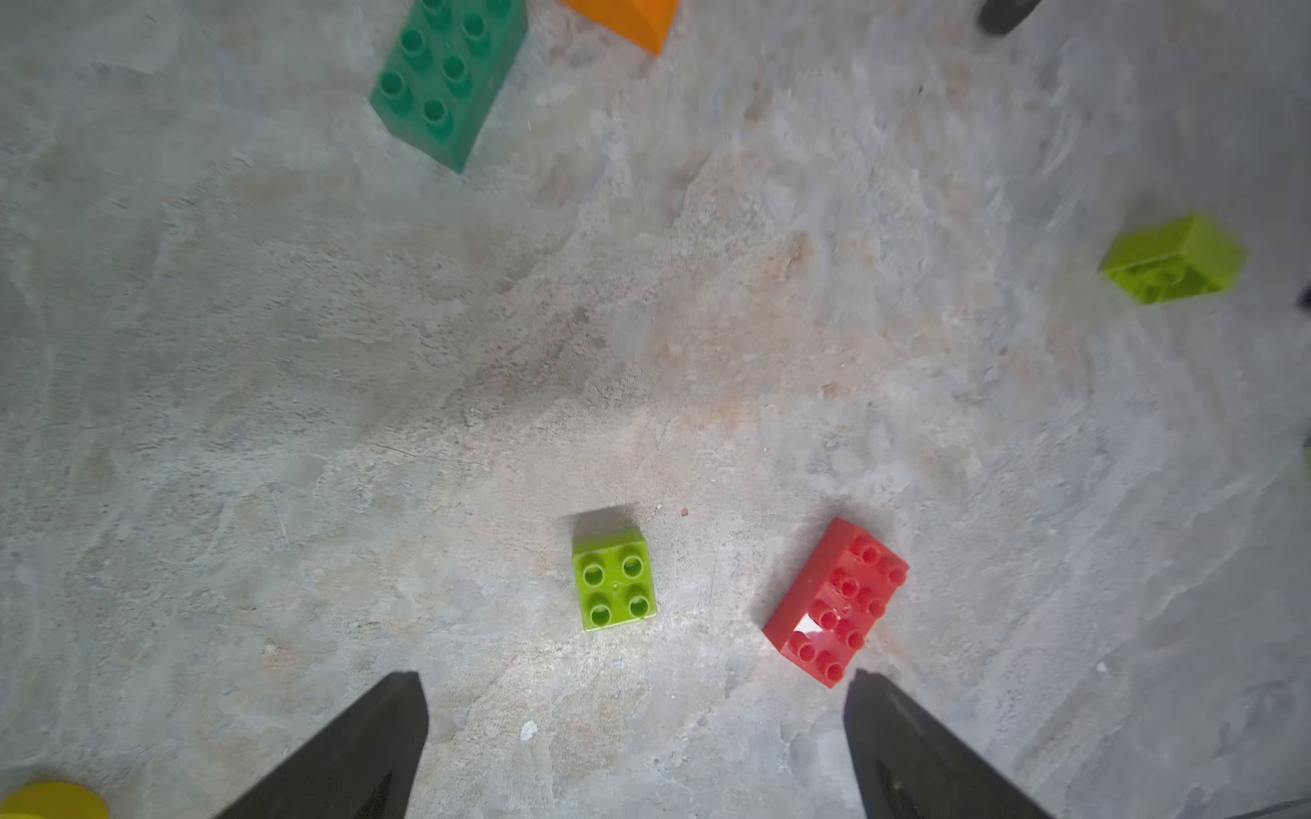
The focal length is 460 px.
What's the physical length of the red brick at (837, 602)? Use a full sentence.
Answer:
A ruler laid along the red brick at (837, 602) would read about 60 mm.
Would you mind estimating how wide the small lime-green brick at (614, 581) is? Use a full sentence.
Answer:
To grasp the small lime-green brick at (614, 581), the gripper must open about 31 mm.
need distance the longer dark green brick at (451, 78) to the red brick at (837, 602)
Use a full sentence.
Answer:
A straight line from the longer dark green brick at (451, 78) to the red brick at (837, 602) would be 244 mm long.
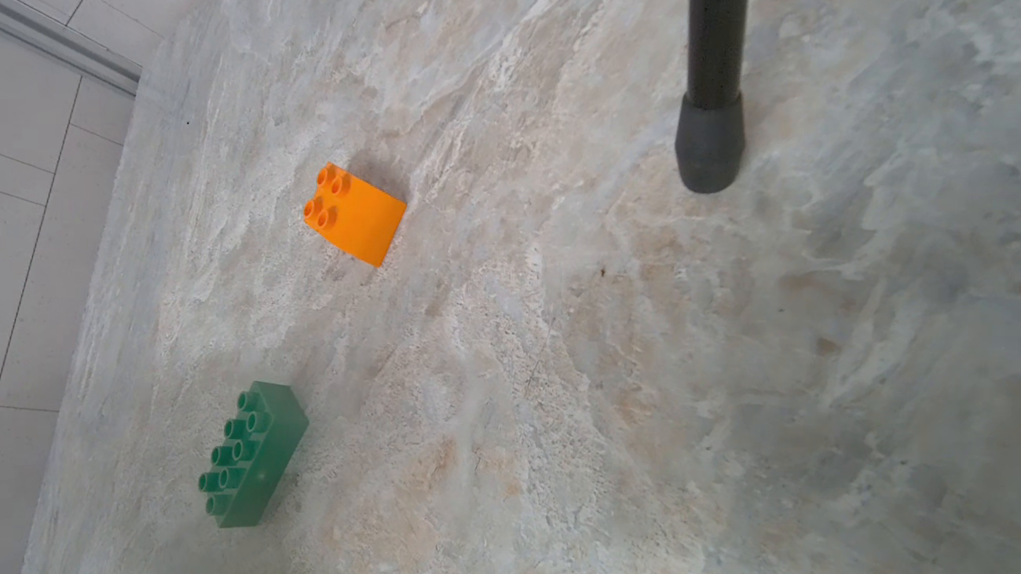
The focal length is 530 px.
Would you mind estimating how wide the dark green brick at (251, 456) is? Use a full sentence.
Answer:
To grasp the dark green brick at (251, 456), the gripper must open about 35 mm.
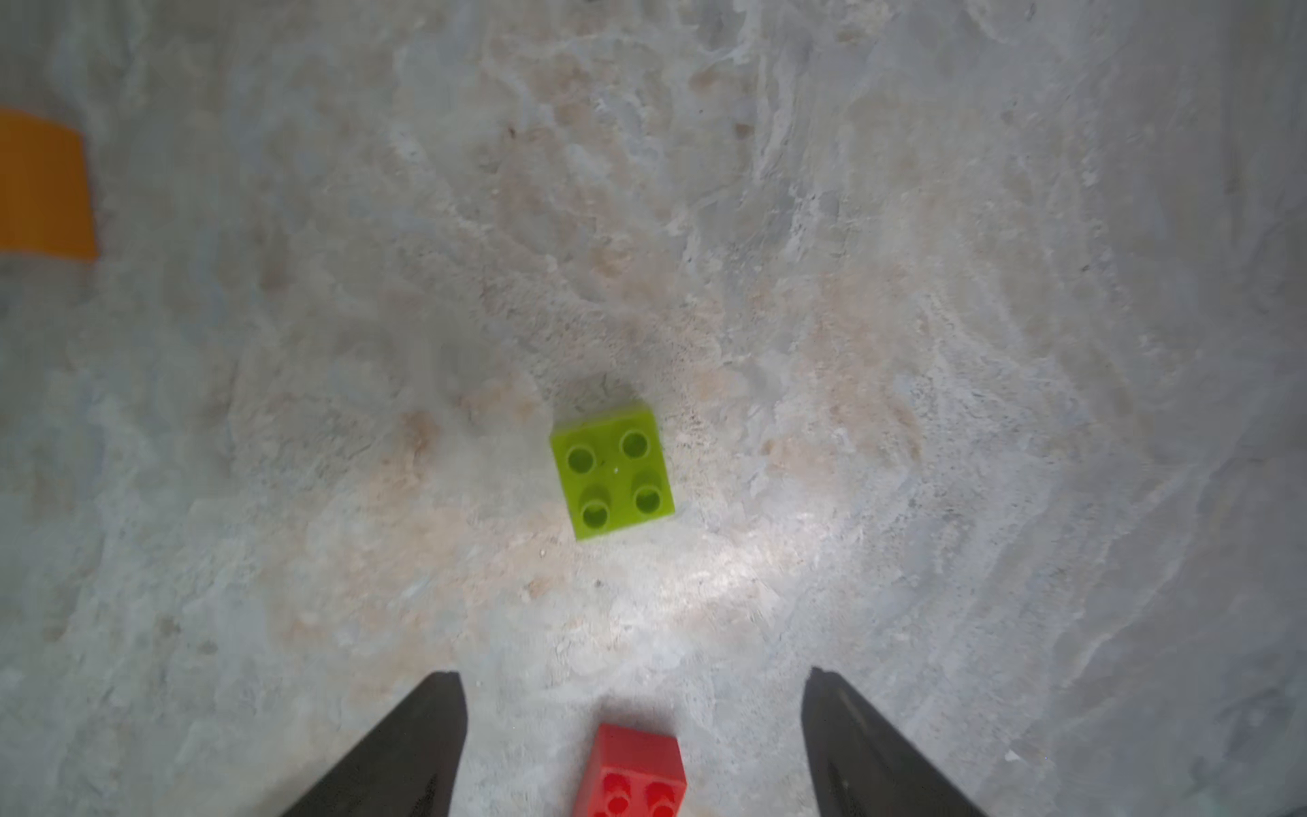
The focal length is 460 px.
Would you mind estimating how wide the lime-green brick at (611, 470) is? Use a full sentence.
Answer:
To grasp the lime-green brick at (611, 470), the gripper must open about 32 mm.
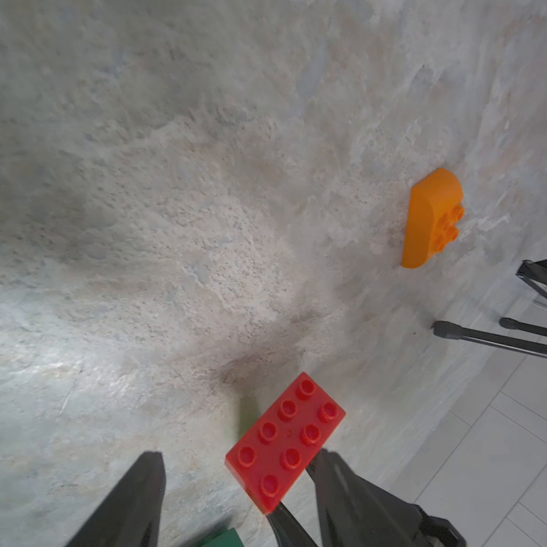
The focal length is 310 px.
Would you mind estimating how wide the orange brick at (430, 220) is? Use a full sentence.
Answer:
To grasp the orange brick at (430, 220), the gripper must open about 34 mm.
